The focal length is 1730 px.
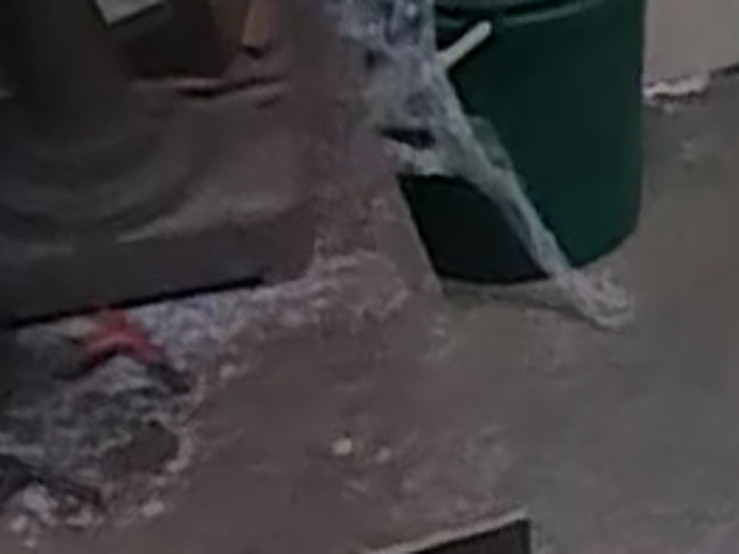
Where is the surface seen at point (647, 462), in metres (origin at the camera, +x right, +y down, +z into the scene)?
(0.257, 0.172, 1.592)

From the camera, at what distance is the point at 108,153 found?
100.8 centimetres

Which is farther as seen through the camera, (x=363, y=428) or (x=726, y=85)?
(x=726, y=85)

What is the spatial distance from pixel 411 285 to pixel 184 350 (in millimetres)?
133

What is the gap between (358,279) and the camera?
992mm

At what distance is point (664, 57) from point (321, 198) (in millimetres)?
959

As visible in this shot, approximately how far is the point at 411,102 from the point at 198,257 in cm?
55.5

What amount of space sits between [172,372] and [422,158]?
0.65m

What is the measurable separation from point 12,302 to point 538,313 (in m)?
0.77

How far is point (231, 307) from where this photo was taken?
3.232 feet

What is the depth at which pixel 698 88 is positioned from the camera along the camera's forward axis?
1.91 metres

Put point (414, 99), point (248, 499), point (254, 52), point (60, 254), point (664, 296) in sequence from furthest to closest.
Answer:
point (664, 296)
point (414, 99)
point (254, 52)
point (60, 254)
point (248, 499)

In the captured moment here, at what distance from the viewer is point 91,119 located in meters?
1.00

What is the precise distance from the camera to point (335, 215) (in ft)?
3.34

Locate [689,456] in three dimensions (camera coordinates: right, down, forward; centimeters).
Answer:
(29.4, 16.6, 157.5)

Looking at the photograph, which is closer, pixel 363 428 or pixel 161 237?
pixel 363 428

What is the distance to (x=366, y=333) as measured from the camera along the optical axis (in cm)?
97.0

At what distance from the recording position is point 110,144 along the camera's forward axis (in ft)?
3.31

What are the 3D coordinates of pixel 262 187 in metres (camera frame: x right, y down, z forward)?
(-0.061, -0.052, 1.014)

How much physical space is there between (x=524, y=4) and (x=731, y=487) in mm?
467

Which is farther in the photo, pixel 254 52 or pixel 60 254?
pixel 254 52

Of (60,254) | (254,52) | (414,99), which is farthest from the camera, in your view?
(414,99)

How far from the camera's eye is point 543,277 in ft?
5.47
